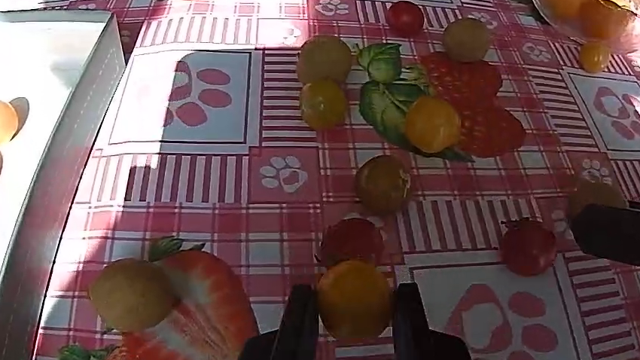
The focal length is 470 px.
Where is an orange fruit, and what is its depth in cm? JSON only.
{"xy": [352, 294], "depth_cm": 11.4}
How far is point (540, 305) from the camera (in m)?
0.17
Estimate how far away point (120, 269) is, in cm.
13.4
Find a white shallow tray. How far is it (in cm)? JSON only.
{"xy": [43, 49], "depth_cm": 19.4}
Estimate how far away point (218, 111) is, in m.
0.20
